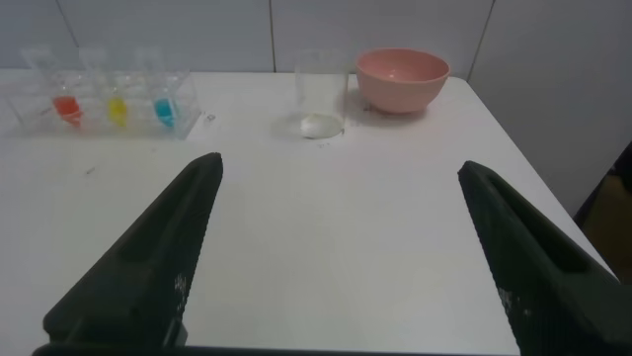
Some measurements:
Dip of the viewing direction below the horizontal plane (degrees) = 40
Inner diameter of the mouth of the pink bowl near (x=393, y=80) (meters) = 0.143
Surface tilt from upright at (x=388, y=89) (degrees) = 20
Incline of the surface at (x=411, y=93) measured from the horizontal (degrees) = 72
